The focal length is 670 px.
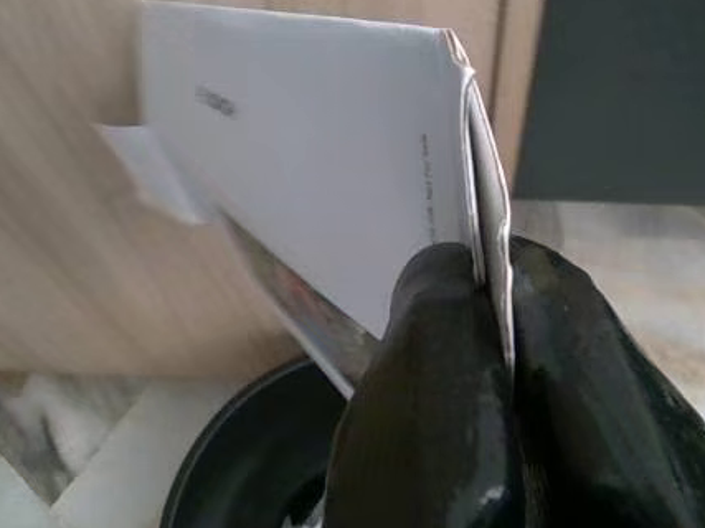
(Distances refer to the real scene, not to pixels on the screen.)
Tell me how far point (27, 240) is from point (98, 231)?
65mm

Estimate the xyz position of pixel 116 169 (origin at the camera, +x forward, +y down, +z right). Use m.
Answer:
(0.455, -0.063, -0.156)

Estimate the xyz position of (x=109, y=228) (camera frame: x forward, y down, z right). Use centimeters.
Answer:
(53.0, -2.8, -18.6)

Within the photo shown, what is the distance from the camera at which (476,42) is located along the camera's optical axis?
333mm

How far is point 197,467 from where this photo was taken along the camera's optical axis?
1.743 ft

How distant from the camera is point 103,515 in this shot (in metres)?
0.773

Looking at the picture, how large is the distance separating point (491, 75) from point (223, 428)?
0.355 m

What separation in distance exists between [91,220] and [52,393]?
0.403 meters

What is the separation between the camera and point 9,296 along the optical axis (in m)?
0.660

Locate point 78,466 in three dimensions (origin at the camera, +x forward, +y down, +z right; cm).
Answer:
(80.0, 22.8, -31.0)

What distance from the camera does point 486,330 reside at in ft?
0.221

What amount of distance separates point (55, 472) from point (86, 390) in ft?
0.312

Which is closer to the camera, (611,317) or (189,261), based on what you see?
(611,317)

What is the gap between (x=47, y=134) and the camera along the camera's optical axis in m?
0.425

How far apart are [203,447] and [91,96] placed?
28.1cm

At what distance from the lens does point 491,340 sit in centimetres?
6.6

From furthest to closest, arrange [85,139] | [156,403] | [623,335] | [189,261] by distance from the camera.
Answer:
[156,403] → [189,261] → [85,139] → [623,335]

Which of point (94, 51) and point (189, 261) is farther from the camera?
point (189, 261)

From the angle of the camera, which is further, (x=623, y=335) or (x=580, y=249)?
(x=580, y=249)

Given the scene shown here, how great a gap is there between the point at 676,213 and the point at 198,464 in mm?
686

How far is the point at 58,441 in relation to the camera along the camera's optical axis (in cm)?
81.5

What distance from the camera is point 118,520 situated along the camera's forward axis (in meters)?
0.769

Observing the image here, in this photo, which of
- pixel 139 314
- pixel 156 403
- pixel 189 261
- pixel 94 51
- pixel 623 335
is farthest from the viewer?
pixel 156 403
